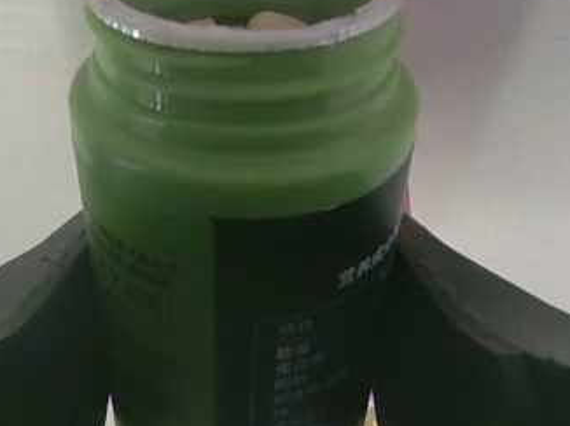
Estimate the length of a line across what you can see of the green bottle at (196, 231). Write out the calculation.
Real size ≈ 4.5 cm
Edge pixels: (88, 231), (396, 231)
Apparent size = 396 − 88 = 308 px
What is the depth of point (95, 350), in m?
0.10
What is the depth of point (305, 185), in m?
0.08
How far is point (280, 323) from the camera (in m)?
0.09
